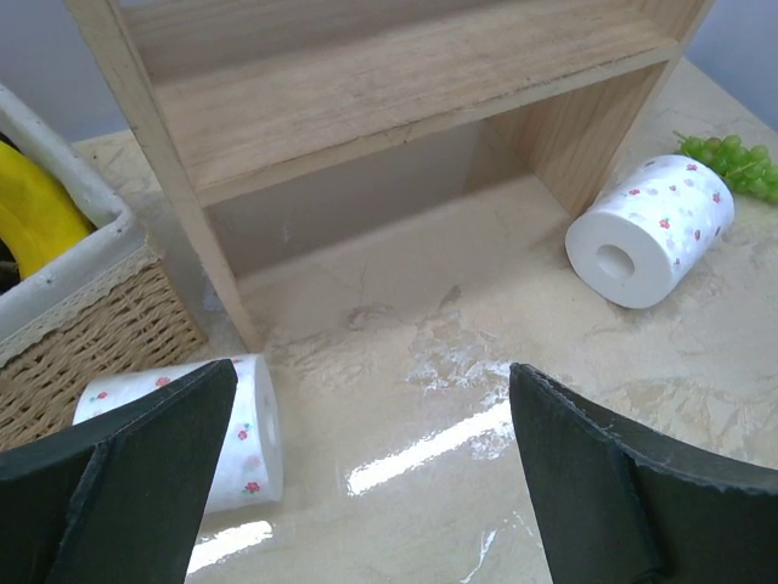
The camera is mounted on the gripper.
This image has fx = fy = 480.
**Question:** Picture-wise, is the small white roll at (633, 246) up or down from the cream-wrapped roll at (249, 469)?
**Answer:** up

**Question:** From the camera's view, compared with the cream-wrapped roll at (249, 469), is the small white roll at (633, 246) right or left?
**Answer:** right

